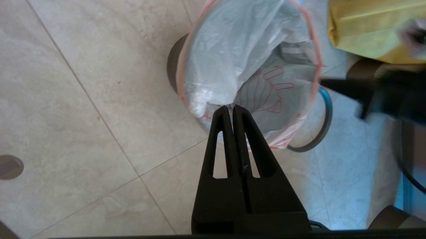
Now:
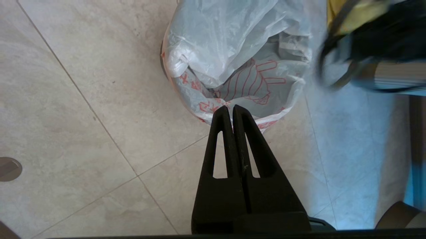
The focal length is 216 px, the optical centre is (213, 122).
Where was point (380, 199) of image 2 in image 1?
[372, 203]
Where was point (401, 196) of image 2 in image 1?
[392, 200]
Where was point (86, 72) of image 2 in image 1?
[92, 72]
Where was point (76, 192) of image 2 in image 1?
[77, 191]
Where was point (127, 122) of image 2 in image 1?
[131, 122]
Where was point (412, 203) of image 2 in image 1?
[402, 208]
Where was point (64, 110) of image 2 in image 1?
[68, 109]
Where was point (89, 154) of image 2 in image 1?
[91, 153]
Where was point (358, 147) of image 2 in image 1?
[353, 152]
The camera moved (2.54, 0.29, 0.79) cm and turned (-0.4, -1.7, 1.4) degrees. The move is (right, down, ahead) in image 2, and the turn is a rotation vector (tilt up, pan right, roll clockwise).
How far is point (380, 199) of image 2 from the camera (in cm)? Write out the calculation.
Same point in image 1: (372, 203)
Lens distortion: small
Corrected for the turn = (372, 203) rotated by (0.4, 1.7, -1.4) degrees = (384, 199)
Shift in x = 384 - 380 = 4 px, too small to triangulate
Depth ≈ 109.5 cm
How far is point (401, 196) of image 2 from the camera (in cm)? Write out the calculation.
Same point in image 1: (392, 200)
Lens distortion: small
Corrected for the turn = (392, 200) rotated by (0.4, 1.7, -1.4) degrees = (405, 196)
Shift in x = 405 - 401 = 4 px, too small to triangulate
Depth ≈ 116.2 cm
